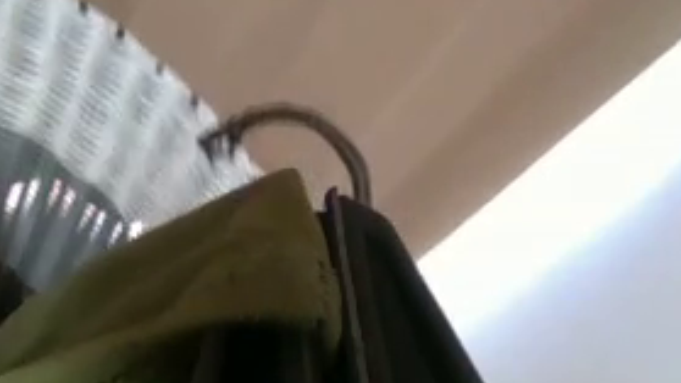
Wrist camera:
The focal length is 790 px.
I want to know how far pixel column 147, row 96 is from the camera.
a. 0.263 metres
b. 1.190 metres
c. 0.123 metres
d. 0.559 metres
d

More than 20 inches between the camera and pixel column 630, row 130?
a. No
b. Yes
b

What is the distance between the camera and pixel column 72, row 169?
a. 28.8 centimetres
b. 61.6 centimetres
b

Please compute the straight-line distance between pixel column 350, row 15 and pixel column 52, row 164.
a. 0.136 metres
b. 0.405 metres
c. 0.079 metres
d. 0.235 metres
b

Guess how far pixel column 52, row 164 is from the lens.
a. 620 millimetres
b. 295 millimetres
a

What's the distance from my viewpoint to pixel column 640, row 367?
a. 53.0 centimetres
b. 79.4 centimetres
b

